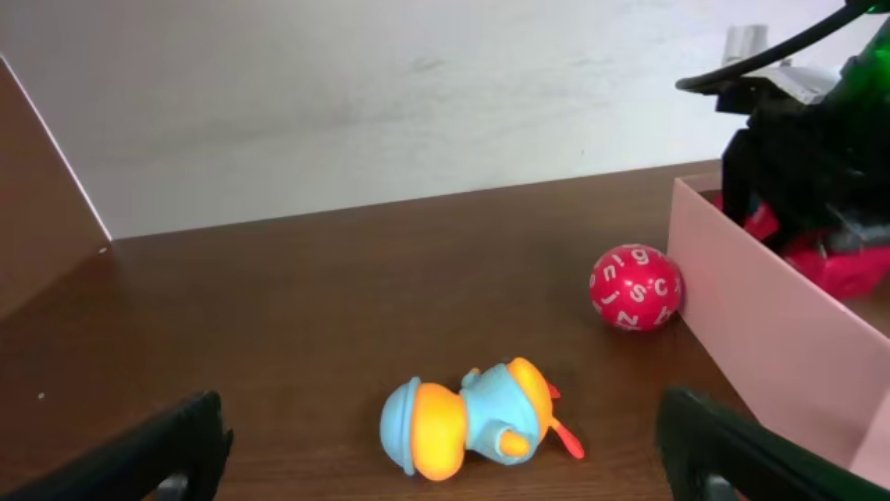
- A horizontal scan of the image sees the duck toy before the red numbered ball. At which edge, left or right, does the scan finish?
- right
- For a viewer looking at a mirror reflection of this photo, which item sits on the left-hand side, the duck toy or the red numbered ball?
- the red numbered ball
